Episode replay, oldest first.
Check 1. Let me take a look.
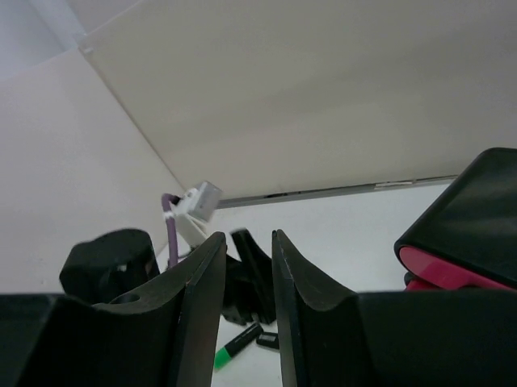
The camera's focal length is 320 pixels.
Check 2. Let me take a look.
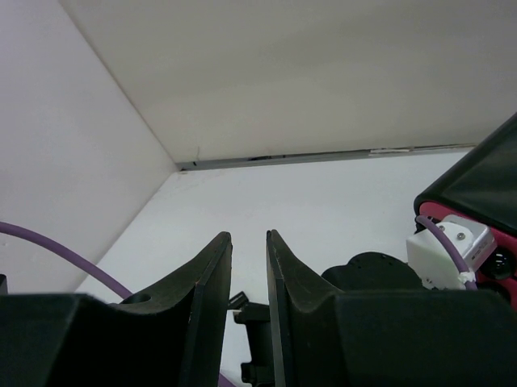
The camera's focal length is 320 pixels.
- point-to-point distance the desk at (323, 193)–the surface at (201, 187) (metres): 0.358
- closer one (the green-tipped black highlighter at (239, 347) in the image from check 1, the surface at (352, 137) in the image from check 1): green-tipped black highlighter at (239, 347) in the image from check 1
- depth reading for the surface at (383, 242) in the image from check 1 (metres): 0.601
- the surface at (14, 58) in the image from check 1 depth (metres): 0.730
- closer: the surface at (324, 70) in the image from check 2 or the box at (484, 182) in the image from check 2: box at (484, 182) in the image from check 2
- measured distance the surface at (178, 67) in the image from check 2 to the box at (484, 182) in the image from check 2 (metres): 0.675
